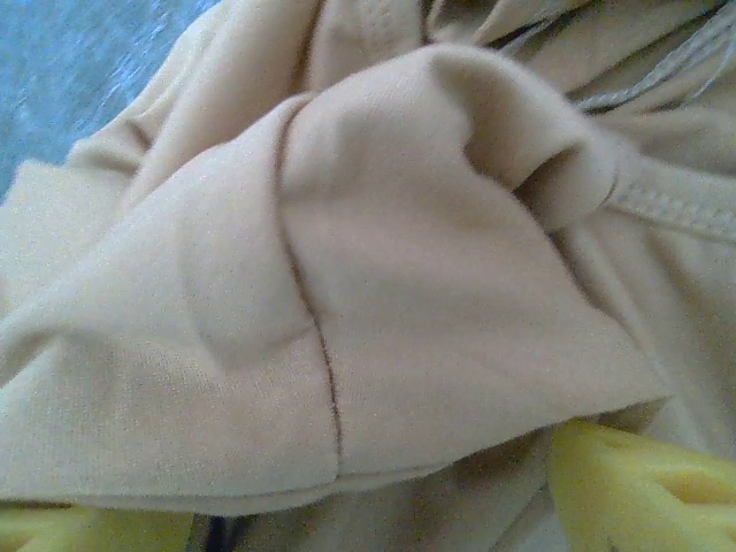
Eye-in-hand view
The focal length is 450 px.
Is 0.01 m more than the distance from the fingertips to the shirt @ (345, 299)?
no
